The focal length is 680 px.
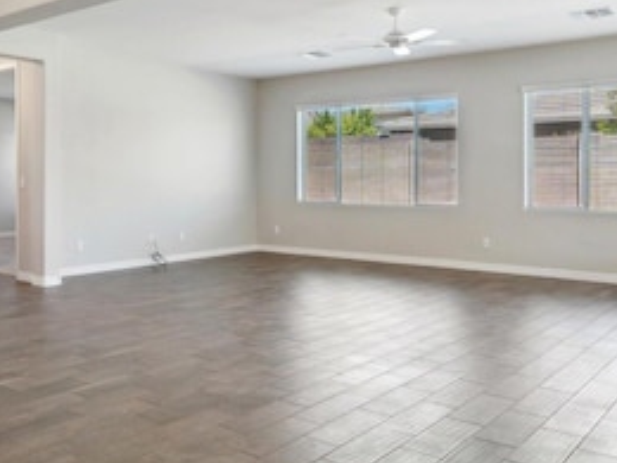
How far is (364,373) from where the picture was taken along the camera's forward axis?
14.4 ft

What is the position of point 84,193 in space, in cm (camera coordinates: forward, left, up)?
(805, 278, 47)

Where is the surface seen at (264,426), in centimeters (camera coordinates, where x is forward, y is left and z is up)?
(341, 24, -92)

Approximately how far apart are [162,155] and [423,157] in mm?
3488

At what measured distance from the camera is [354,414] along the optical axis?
3658 mm

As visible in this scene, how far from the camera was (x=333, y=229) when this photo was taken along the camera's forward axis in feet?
33.4

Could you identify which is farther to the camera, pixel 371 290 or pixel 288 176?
pixel 288 176

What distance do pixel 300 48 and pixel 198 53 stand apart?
130cm

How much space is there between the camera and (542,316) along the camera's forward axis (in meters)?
6.28

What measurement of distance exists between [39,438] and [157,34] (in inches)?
203

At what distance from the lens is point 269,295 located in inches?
275

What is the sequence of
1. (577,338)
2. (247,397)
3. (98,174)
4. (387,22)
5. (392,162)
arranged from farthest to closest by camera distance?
1. (392,162)
2. (98,174)
3. (387,22)
4. (577,338)
5. (247,397)

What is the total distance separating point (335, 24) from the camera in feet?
22.4

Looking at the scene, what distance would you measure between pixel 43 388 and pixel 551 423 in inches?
104

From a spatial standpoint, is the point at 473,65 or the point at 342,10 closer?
the point at 342,10

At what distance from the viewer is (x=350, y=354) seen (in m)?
4.83

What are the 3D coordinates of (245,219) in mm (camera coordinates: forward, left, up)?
(10674, 1035, 210)

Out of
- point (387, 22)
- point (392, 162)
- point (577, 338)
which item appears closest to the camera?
point (577, 338)

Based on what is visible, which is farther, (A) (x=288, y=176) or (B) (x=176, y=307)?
(A) (x=288, y=176)

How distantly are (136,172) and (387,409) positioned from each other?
231 inches

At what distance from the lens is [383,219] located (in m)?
9.73

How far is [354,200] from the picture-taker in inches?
394

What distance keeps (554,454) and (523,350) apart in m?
1.87
